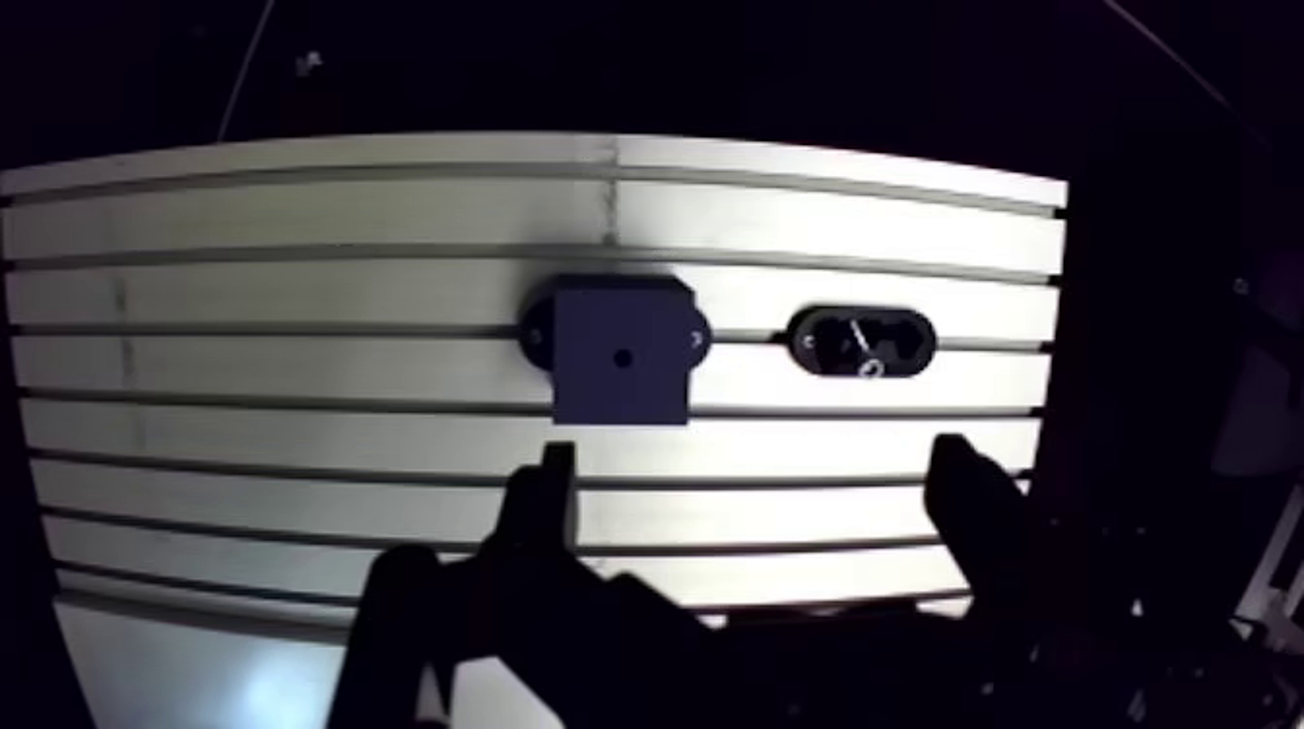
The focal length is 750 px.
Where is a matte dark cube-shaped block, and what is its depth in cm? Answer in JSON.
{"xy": [627, 322], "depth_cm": 39.5}
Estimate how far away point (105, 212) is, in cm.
42.2
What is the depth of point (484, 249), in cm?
45.6
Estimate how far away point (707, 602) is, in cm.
51.5
